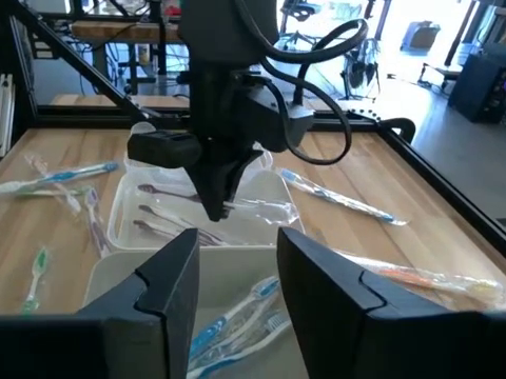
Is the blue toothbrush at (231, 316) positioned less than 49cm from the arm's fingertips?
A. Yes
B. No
A. Yes
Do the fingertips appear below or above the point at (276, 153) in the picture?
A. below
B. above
A. below
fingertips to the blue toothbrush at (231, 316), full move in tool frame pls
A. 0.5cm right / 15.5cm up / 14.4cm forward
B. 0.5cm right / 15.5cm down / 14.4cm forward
B. 0.5cm right / 15.5cm down / 14.4cm forward
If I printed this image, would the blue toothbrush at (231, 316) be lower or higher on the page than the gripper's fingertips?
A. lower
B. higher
A. lower
